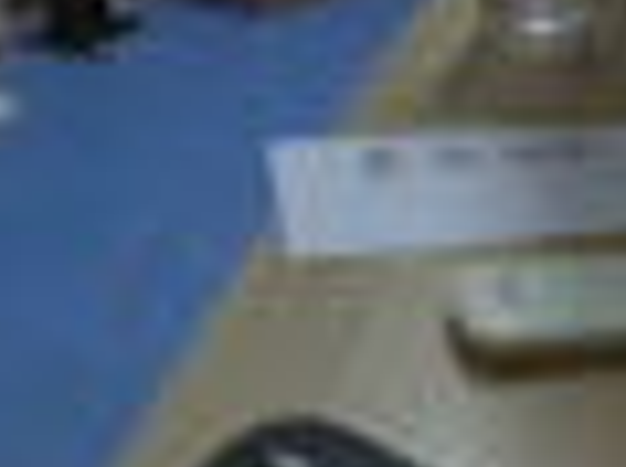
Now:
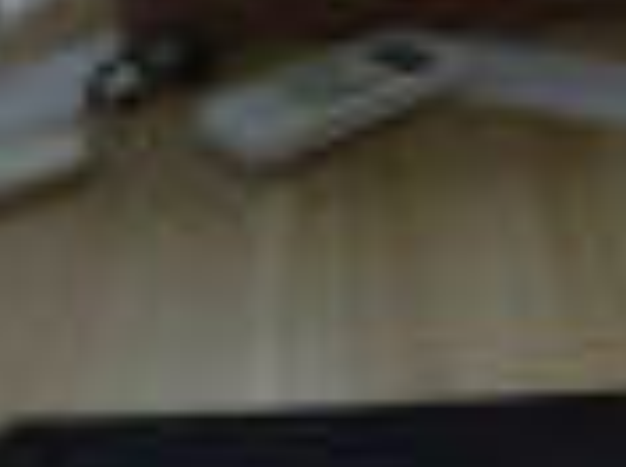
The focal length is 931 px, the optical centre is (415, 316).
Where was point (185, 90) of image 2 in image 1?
out of view
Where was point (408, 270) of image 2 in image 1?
out of view
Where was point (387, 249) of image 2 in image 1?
out of view
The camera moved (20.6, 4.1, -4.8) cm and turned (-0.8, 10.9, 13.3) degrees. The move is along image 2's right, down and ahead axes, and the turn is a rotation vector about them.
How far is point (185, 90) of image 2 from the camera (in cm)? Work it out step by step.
In image 1: out of view, so can't triangulate
Depth ≈ 45.8 cm
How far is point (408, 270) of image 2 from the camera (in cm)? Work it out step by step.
In image 1: out of view, so can't triangulate
Depth ≈ 33.3 cm
